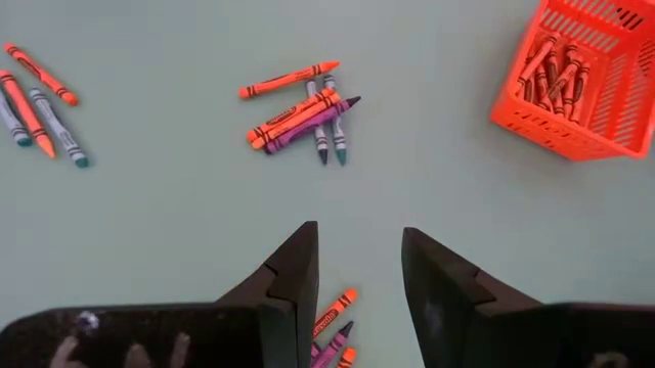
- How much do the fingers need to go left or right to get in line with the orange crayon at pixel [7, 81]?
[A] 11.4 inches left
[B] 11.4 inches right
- [A]
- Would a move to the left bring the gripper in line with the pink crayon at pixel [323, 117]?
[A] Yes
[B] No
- [A]
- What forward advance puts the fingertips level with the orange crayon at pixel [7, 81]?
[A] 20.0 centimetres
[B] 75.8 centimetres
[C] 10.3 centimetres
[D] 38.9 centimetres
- [A]
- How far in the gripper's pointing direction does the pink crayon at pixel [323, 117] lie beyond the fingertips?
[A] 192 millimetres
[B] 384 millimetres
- [A]
